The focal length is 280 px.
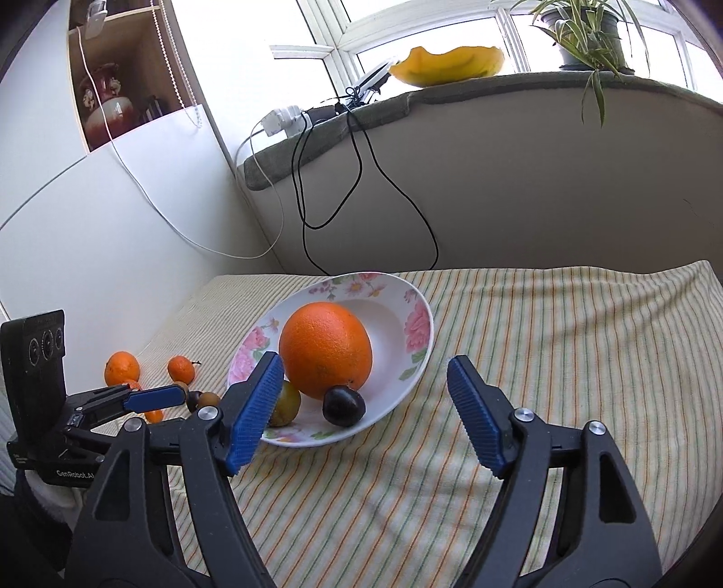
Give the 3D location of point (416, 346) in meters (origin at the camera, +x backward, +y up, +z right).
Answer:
(-0.183, -0.041, 0.036)

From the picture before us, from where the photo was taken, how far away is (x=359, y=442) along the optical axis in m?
0.162

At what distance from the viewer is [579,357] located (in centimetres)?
14.4

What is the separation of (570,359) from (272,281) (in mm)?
389

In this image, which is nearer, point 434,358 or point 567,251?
point 434,358

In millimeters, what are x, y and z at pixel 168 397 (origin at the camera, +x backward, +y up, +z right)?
(-179, -95, -165)

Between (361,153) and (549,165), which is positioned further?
(361,153)

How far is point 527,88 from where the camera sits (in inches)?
9.88

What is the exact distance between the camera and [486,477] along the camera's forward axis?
114 mm

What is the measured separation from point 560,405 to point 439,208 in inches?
14.40

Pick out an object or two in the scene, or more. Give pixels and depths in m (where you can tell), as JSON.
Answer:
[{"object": "flowered white plate", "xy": [414, 326], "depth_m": 0.200}, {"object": "tangerine", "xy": [123, 367]}, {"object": "potted plant", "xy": [584, 32]}, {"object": "yellow bowl", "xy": [448, 64], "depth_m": 0.283}, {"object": "greenish plum", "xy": [288, 403], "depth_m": 0.165}, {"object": "dark plum", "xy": [344, 405], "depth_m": 0.146}]

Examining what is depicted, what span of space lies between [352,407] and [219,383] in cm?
19.3

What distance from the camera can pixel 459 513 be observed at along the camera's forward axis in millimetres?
102

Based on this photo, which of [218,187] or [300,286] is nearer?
[300,286]

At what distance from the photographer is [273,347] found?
0.252 m

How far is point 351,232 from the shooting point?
0.538m

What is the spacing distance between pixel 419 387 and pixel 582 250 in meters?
0.378

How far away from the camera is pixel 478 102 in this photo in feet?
0.975
